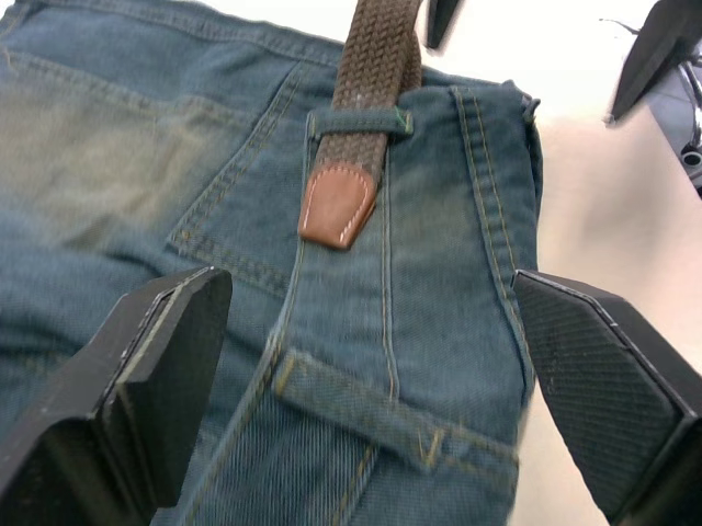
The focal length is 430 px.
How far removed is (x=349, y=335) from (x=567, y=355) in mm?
100

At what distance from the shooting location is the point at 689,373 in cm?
6.2

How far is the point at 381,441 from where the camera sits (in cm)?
14.9

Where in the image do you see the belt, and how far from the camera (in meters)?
[373, 77], 0.225 meters

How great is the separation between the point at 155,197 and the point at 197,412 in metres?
0.159

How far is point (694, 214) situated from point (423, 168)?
0.180m

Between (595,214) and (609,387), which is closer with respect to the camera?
(609,387)

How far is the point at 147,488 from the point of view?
0.214ft

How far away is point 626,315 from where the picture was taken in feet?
0.238

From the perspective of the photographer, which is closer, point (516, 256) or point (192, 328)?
point (192, 328)

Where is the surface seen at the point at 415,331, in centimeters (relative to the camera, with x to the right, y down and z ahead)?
(2.6, 2.8, 17.7)

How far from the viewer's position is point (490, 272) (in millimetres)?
199

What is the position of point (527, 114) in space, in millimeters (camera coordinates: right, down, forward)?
(101, -85, 245)

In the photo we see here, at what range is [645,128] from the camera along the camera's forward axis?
11.70 inches

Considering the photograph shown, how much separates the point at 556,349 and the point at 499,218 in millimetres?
136

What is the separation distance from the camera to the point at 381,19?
228 mm

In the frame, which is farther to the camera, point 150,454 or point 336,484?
point 336,484

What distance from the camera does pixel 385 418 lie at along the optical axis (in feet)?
0.496
